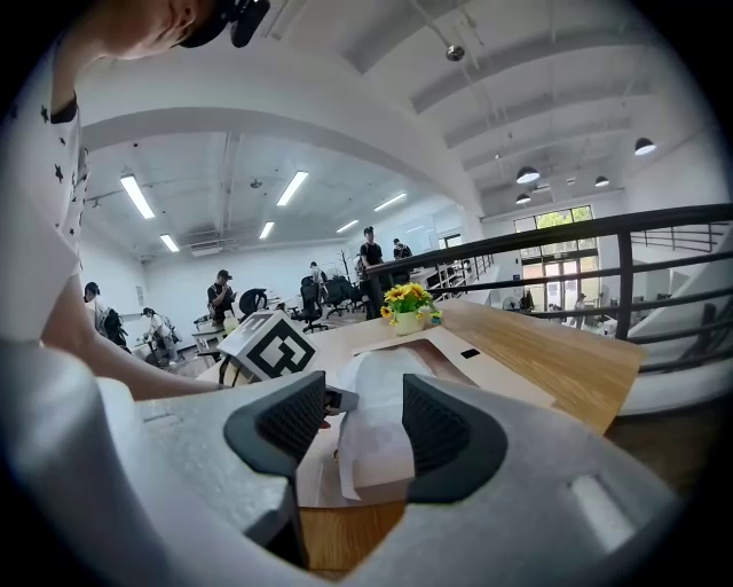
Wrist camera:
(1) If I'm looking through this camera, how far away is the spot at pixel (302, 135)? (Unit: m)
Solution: 1.05 m
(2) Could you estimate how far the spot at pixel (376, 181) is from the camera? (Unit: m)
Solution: 4.50 m
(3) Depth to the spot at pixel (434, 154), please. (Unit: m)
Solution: 2.55 m
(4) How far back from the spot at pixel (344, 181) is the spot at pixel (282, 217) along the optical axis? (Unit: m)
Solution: 0.98 m
